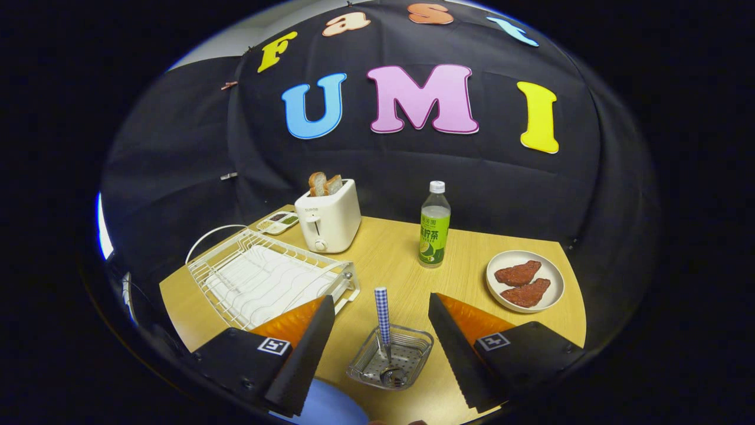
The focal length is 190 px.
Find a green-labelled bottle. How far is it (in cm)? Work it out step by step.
Pixel: (435, 228)
Edges: (420, 222), (449, 224)
Apparent size = √((449 - 420)² + (224 - 222)²) = 29 px
Real size ≈ 5.4 cm
Distance from the camera = focal length · real size / apparent size = 190 · 5.4 / 29 = 35.4 cm
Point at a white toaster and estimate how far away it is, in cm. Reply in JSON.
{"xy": [328, 219], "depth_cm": 42.2}
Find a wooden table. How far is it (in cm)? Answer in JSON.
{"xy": [377, 259], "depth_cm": 44.7}
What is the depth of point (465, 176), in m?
0.547
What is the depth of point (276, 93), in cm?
57.0
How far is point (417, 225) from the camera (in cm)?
57.9
